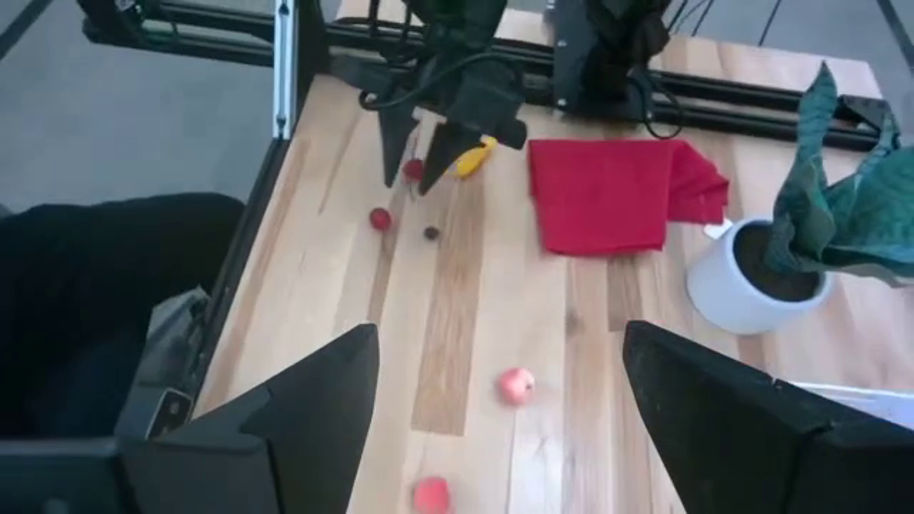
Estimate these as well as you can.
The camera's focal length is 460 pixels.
[request] Would you say the red berry seen at 379,219 is less than 700 mm from the gripper's fingertips?
Options: Yes | No
[reply] Yes
